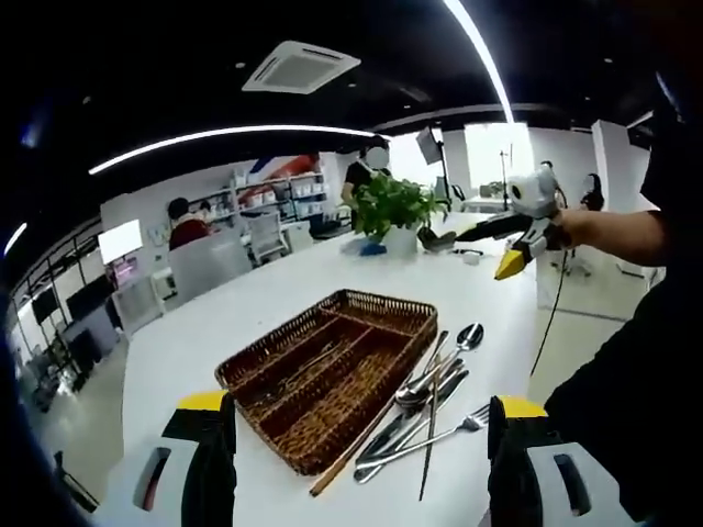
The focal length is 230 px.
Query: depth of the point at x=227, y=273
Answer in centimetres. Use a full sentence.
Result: Looking through the camera, the point at x=227, y=273 is about 106.6 cm away.
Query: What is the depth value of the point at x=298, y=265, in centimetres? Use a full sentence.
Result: Seen from the camera, the point at x=298, y=265 lies at a depth of 104.3 cm.
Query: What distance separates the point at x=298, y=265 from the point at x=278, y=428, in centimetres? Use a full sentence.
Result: The actual distance between the point at x=298, y=265 and the point at x=278, y=428 is close to 86.4 cm.
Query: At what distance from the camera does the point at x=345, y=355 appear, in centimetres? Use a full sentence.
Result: The point at x=345, y=355 appears at a camera distance of 34.7 cm.
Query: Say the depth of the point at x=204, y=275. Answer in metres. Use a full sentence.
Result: Measured from the camera, the point at x=204, y=275 is 0.990 m away.
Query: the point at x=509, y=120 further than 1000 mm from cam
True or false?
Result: true
